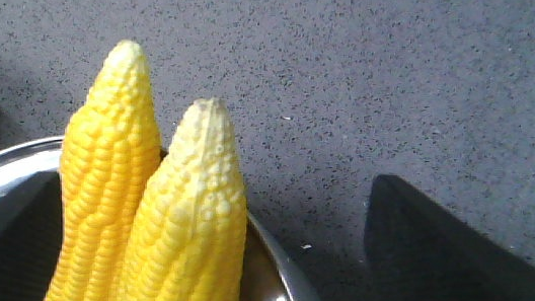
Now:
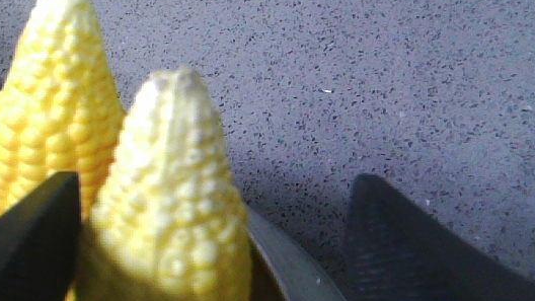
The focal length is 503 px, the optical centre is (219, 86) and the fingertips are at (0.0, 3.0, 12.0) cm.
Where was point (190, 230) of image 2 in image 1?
[215, 193]
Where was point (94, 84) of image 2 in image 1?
[144, 108]
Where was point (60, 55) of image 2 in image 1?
[126, 89]
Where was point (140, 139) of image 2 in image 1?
[188, 139]
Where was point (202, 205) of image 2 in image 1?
[222, 178]
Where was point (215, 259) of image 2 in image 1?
[229, 212]
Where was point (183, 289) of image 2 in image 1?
[211, 229]
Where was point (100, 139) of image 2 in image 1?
[146, 144]
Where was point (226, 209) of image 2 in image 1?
[235, 182]
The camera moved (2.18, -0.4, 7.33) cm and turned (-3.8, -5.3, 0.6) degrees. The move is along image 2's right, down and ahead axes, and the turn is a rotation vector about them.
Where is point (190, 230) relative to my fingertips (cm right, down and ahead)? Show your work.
Same point in image 1: (215, 193)
Lens distortion: small
Corrected for the turn = (215, 193) rotated by (3.8, 5.3, -0.6) degrees = (262, 159)
Disparity in x = 262 - 190 = 72 px
Pixels from centre = 262 - 219 = 43 px
Depth = (focal length · move right - pixels from centre · move ahead) / disparity = (503 · 2.18 - 43 · 7.33) / 72 = (1096.54 - 315.19) / 72 = 781.35 / 72 = 10.9 cm
Right of the camera = (x - centre x) · depth / focal length = (190 - 219) · 10.9 / 503 = -0.6 cm
Down from the camera = (y - centre y) · depth / focal length = (230 - 86) · 10.9 / 503 = 3.1 cm
Offset = (right, down, depth) - fingertips = (-0.6, 3.1, 10.9) - (0.0, 3.0, 12.0) = (-0.6, 0.1, -1.1) cm
Between the fingers? yes
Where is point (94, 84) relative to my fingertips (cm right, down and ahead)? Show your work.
Same point in image 1: (144, 108)
Lens distortion: small
Corrected for the turn = (144, 108) rotated by (3.8, 5.3, -0.6) degrees = (191, 75)
Disparity in x = 191 - 94 = 97 px
Pixels from centre = 191 - 219 = -28 px
Depth = (focal length · move right - pixels from centre · move ahead) / disparity = (503 · 2.18 - (-28) · 7.33) / 97 = (1096.54 - (-205.24)) / 97 = 1301.78 / 97 = 13.4 cm
Right of the camera = (x - centre x) · depth / focal length = (94 - 219) · 13.4 / 503 = -3.3 cm
Down from the camera = (y - centre y) · depth / focal length = (84 - 86) · 13.4 / 503 = -0.1 cm
Offset = (right, down, depth) - fingertips = (-3.3, -0.1, 13.4) - (0.0, 3.0, 12.0) = (-3.3, -3.1, 1.4) cm
Between the fingers? no
